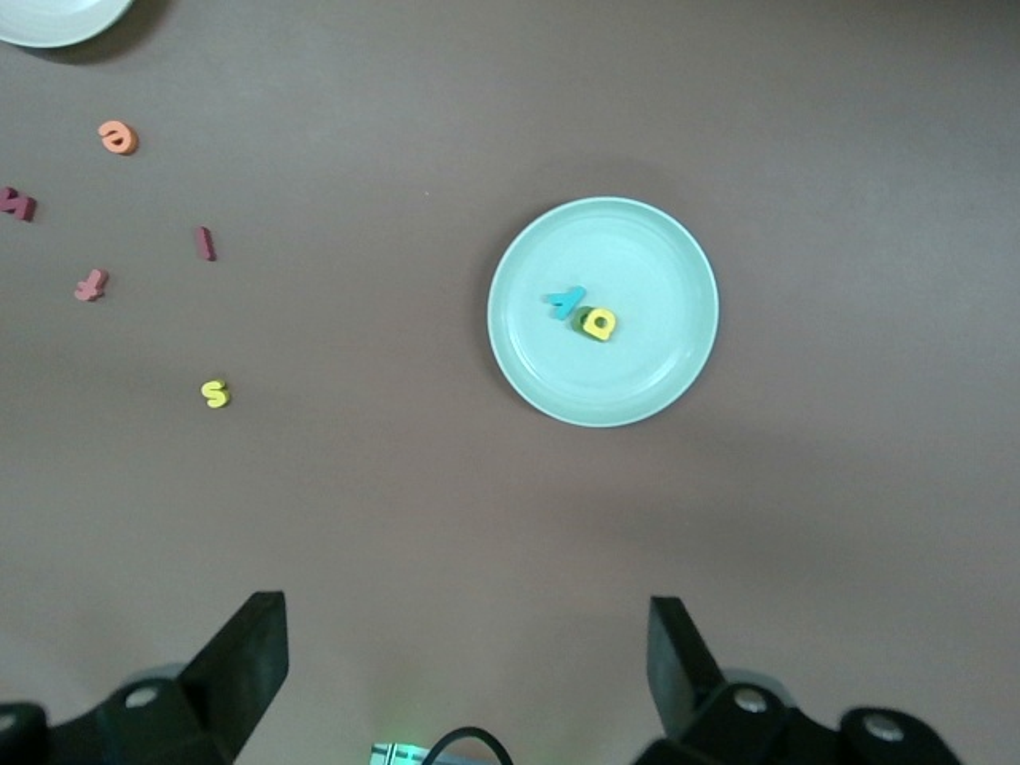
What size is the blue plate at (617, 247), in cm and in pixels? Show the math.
Physical size ≈ 19.8 cm
Edges: (488, 312), (717, 312)
Size in the image = 717 − 488 = 229 px
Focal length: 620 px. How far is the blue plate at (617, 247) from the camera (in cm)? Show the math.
Distance from the camera = focal length × physical size / size in the image = 620 × 19.8 / 229 = 53.6 cm
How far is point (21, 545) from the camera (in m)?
0.621
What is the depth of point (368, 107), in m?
0.518
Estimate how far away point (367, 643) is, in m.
0.642
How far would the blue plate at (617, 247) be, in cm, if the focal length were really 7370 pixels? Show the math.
Distance from the camera = focal length × physical size / size in the image = 7370 × 19.8 / 229 = 637.2 cm
